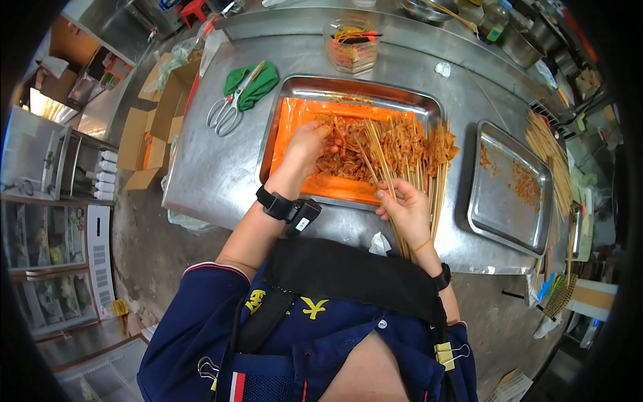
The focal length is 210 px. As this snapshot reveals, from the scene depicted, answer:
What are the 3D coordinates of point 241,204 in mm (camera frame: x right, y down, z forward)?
(-166, 12, 448)

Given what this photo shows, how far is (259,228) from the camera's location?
1.007ft

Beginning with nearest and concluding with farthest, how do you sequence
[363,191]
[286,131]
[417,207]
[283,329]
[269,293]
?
1. [283,329]
2. [269,293]
3. [417,207]
4. [363,191]
5. [286,131]

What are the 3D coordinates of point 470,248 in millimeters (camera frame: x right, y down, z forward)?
(367, 118, 375)

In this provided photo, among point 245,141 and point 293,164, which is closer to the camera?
point 293,164

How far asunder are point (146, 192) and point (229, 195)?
1.497 meters

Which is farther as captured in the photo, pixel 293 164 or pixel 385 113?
pixel 385 113

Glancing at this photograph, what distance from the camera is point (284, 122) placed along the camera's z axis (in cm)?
44.5

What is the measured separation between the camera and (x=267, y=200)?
30.8cm

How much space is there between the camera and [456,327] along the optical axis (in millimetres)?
239

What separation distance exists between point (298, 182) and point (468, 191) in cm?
39.6

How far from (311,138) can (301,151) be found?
0.092 ft

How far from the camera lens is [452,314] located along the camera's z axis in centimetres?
26.7

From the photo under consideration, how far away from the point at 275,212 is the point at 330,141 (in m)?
0.165

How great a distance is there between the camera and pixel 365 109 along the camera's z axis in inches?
17.10

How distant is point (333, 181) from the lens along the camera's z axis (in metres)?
0.407

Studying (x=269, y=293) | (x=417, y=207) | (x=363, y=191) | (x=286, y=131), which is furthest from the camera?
(x=286, y=131)

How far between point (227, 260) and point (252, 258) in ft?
0.136

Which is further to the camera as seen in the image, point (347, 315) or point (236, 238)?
point (236, 238)

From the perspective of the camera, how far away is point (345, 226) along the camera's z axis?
417mm

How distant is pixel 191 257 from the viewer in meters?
1.164

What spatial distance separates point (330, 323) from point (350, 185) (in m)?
0.284

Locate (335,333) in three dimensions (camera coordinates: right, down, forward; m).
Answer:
(0.017, 0.106, 0.137)
